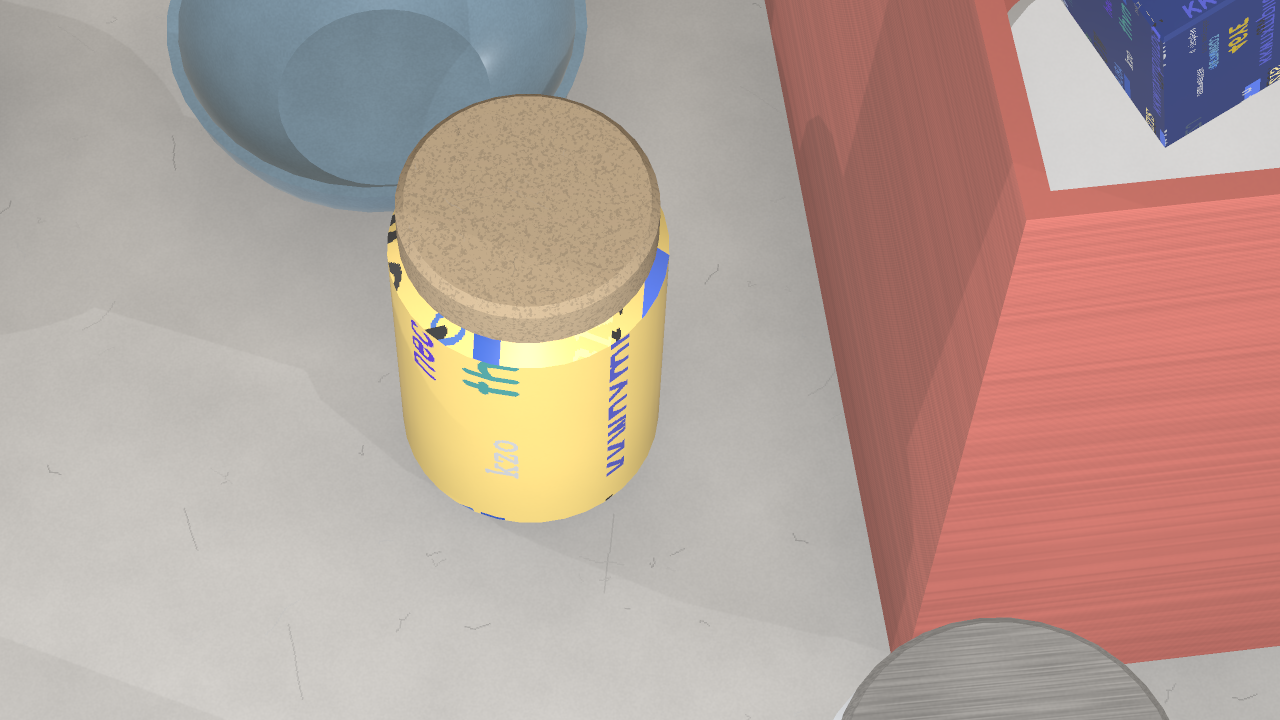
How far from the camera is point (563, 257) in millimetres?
637

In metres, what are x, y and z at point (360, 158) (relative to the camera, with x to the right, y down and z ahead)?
(-0.076, -0.055, 0.771)

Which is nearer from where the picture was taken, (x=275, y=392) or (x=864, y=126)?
(x=864, y=126)

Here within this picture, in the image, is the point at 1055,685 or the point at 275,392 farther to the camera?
the point at 275,392

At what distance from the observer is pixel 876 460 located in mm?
699

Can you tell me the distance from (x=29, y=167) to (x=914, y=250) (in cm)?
27.3

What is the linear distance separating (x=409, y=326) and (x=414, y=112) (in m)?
0.13

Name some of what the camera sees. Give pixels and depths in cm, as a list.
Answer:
- bowl [358, 80]: 78.3 cm

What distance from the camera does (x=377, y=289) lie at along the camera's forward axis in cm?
75.6

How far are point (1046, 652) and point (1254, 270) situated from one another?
0.09m

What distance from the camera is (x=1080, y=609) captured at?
0.67 meters

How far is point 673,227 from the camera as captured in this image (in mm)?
767

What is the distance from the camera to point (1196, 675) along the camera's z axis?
0.71 meters

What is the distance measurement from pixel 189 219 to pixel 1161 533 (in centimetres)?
28.0

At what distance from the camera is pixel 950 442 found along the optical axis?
1.979ft

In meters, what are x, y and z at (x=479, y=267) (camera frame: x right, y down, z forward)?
(-0.036, -0.021, 0.636)

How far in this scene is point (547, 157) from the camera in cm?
65.0

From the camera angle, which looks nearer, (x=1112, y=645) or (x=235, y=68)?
(x=1112, y=645)
